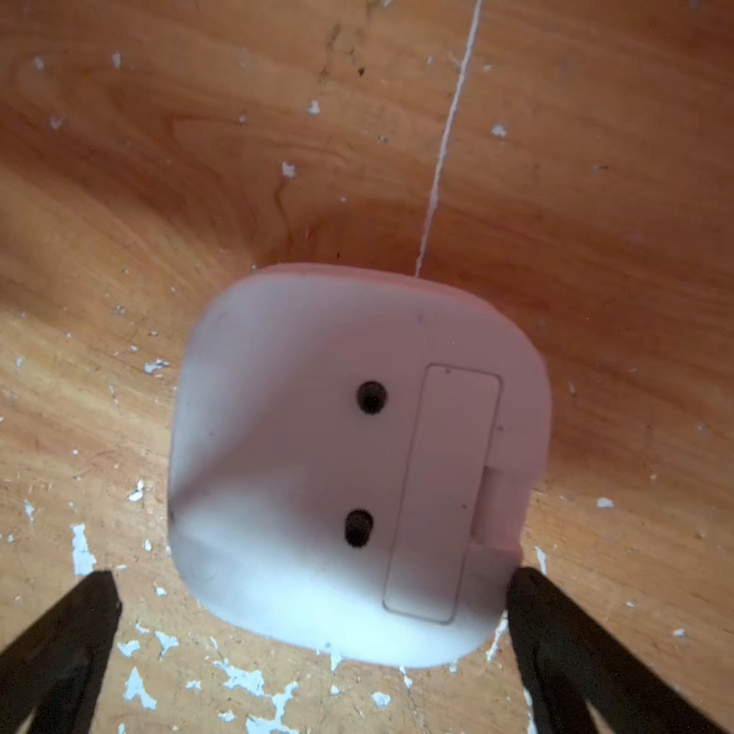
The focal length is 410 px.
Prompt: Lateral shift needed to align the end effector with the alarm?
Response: Right 0.6 centimetres.

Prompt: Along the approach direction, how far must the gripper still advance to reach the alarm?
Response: 1.3 centimetres.

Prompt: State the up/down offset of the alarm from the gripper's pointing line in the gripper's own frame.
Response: Up 2.5 centimetres.

